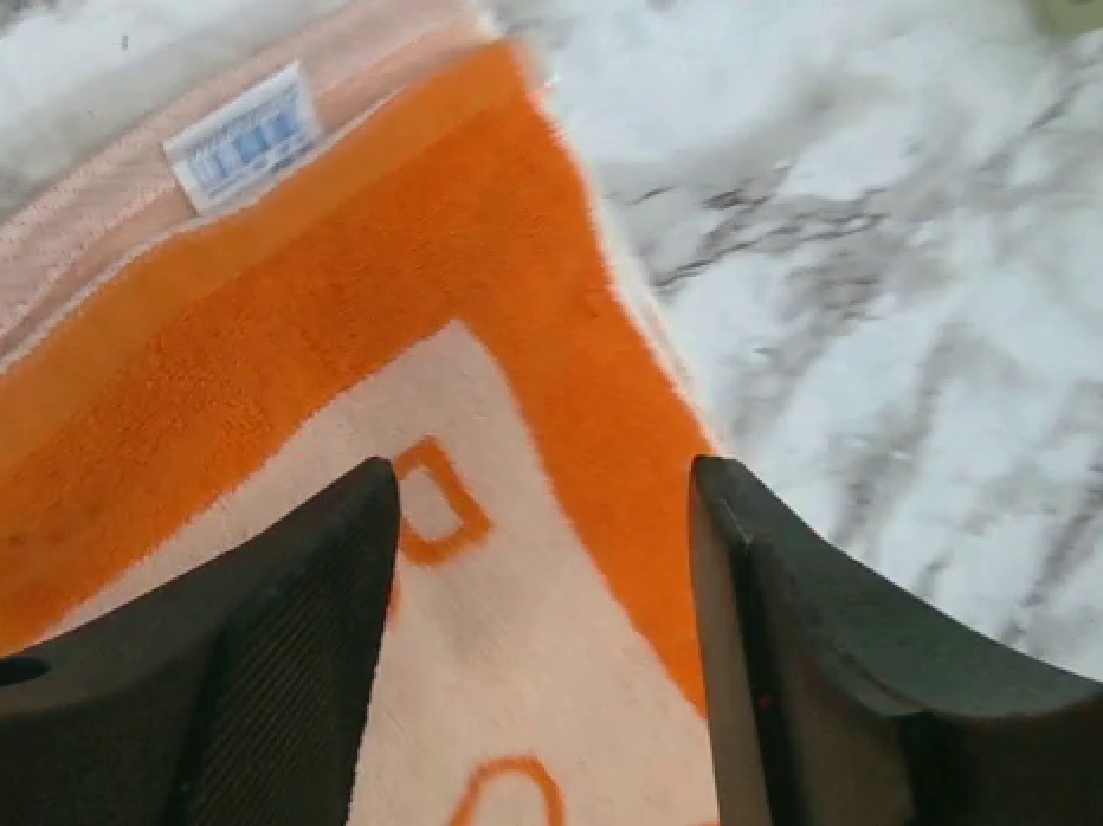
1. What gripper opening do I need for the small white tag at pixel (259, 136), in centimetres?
1.8 centimetres.
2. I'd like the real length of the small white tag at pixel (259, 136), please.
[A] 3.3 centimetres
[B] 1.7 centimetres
A
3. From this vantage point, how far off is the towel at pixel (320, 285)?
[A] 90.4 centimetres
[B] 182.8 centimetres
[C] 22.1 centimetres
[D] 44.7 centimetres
C
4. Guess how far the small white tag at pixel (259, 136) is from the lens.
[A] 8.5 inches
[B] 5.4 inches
A
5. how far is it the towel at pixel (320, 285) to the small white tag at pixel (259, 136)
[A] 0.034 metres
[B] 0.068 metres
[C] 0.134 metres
A
